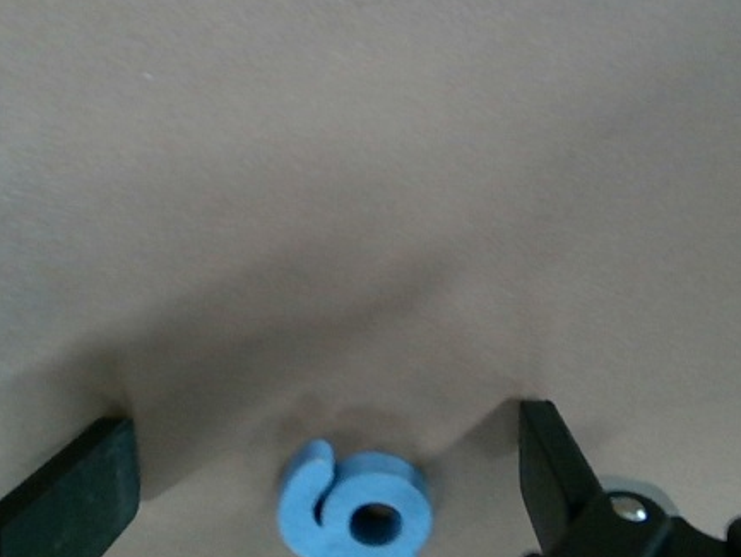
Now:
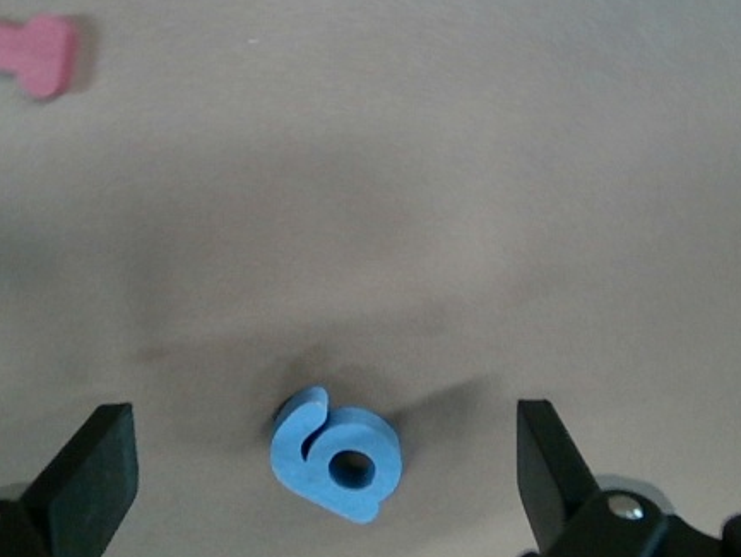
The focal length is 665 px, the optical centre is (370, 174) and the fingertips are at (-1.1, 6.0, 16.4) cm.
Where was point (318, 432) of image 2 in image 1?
[328, 491]
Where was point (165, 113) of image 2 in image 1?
[69, 180]
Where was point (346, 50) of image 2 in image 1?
[255, 61]
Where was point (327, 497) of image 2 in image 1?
out of view
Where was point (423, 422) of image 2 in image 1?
[445, 452]
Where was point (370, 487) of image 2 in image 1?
[400, 539]
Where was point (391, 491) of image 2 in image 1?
[424, 537]
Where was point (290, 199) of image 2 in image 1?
[235, 242]
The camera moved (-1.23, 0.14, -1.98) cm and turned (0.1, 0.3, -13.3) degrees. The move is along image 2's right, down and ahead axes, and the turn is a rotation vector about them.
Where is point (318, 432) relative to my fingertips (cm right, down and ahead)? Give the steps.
Match in image 1: (328, 491)
Lens distortion: small
Without the rotation = (328, 491) rotated by (-0.1, -0.3, 13.3) degrees = (252, 474)
Parallax in x = 252 − 318 = -66 px
Pixels from centre = 252 − 370 = -118 px
Depth = (focal length × move right − pixels from centre × move ahead) ÷ parallax = (665 × (-1.23) − (-118) × (-1.98)) ÷ (-66) = (-817.95 − 233.64) ÷ (-66) = -1051.59 ÷ (-66) = 15.9 cm
Right of the camera = (x − centre x) × depth ÷ focal length = (318 − 370) × 15.9 ÷ 665 = -1.2 cm
Down from the camera = (y − centre y) × depth ÷ focal length = (432 − 174) × 15.9 ÷ 665 = 6.2 cm
From the fingertips = (right, down, depth) − fingertips = (-1.2, 6.2, 15.9) − (-1.1, 6.0, 16.4) = (-0.1, 0.2, -0.5) cm
Between the fingers? yes
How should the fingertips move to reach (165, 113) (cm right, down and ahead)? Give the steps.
Match in image 1: (69, 180)
Lens distortion: small
Without the rotation = (69, 180) rotated by (-0.1, -0.3, 13.3) degrees = (71, 111)
Parallax in x = 71 − 165 = -94 px
Pixels from centre = 71 − 370 = -299 px
Depth = (focal length × move right − pixels from centre × move ahead) ÷ parallax = (665 × (-1.23) − (-299) × (-1.98)) ÷ (-94) = (-817.95 − 592.02) ÷ (-94) = -1409.97 ÷ (-94) = 15.0 cm
Right of the camera = (x − centre x) × depth ÷ focal length = (165 − 370) × 15.0 ÷ 665 = -4.6 cm
Down from the camera = (y − centre y) × depth ÷ focal length = (113 − 174) × 15.0 ÷ 665 = -1.4 cm
From the fingertips = (right, down, depth) − fingertips = (-4.6, -1.4, 15.0) − (-1.1, 6.0, 16.4) = (-3.5, -7.4, -1.4) cm
Between the fingers? no
